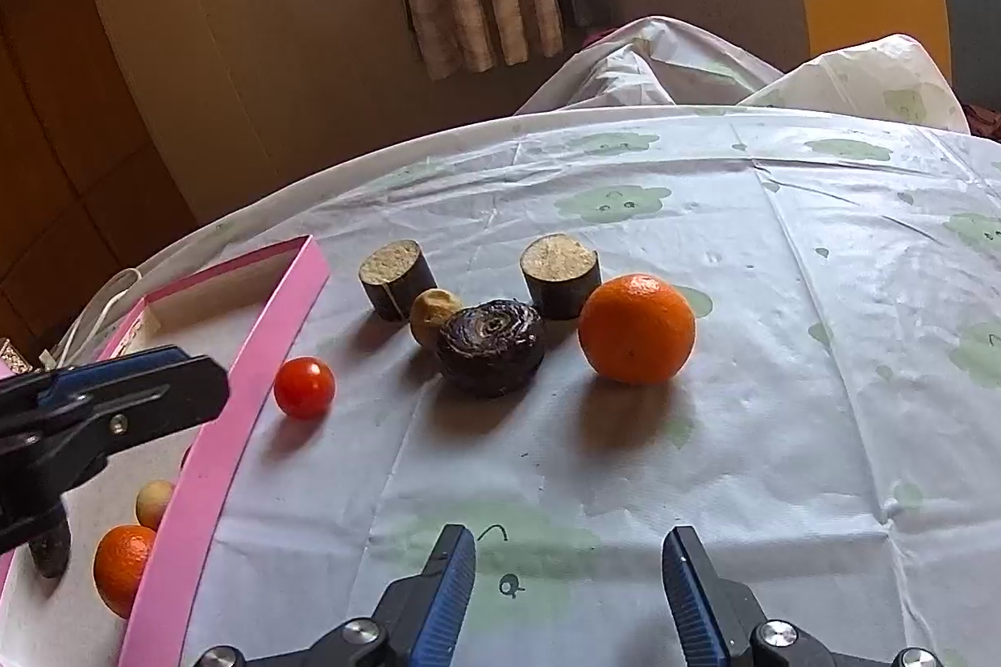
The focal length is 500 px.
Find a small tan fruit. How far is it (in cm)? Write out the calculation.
Position in the image: (434, 313)
Endpoints: (416, 342), (445, 291)
Size in the image = √((445 − 416)² + (342 − 291)²) = 59 px
Physical size ≈ 2.5 cm
Depth = focal length × physical size ÷ size in the image = 500 × 2.5 ÷ 59 = 21.2 cm
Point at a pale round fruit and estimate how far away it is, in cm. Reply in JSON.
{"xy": [155, 501], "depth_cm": 15.1}
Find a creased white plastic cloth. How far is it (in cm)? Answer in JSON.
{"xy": [853, 408], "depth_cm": 15.7}
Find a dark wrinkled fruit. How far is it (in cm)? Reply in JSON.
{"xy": [492, 345], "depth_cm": 18.0}
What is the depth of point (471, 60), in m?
0.809
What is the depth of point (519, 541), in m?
0.149
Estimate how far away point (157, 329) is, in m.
0.293
